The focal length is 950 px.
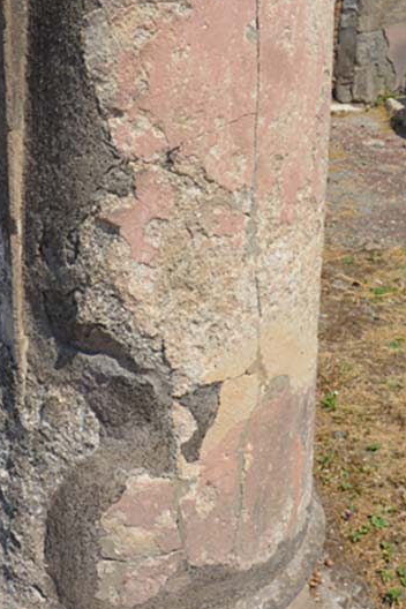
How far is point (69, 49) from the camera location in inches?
74.9

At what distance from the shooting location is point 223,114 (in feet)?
6.58

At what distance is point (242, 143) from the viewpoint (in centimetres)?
206

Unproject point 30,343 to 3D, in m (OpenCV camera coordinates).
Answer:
(-0.40, 0.09, 2.21)

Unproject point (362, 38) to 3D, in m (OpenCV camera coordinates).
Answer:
(1.44, -2.39, 8.46)

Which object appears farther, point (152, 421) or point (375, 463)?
point (375, 463)

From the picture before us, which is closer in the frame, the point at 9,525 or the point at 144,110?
the point at 144,110

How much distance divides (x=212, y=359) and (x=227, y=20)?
768 millimetres

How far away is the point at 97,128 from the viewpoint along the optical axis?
1948 mm

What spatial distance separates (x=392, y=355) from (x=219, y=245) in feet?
8.22

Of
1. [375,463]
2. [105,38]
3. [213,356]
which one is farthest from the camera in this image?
[375,463]

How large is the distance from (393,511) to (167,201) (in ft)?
5.76

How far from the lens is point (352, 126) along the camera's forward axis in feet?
26.7

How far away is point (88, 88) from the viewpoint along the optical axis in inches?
75.4

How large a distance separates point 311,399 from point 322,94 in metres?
0.83

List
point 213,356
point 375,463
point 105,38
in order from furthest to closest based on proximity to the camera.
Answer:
point 375,463, point 213,356, point 105,38

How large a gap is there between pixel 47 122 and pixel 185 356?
614 mm

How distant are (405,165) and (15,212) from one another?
566cm

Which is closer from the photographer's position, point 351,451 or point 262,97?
point 262,97

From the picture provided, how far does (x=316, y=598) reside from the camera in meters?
2.94

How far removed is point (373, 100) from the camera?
868 centimetres

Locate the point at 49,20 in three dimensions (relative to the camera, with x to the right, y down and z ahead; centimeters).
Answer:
(-32, -59, 191)

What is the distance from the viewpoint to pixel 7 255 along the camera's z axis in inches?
85.5
